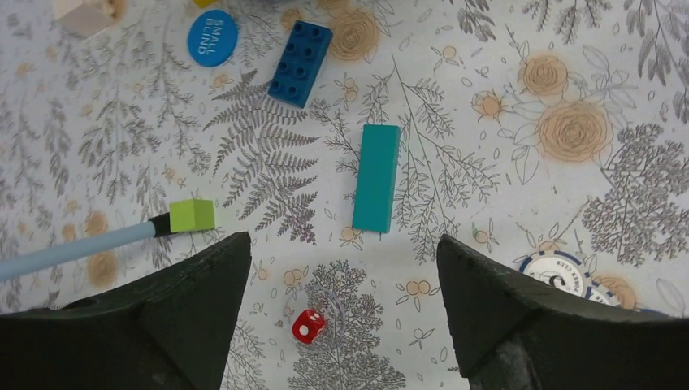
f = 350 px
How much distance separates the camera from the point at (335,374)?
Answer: I'd say 0.259m.
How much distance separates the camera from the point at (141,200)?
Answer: I'd say 0.325m.
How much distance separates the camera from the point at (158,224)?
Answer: I'd say 0.286m.
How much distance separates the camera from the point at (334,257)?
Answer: I'd say 0.265m.
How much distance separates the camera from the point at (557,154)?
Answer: I'd say 0.225m.
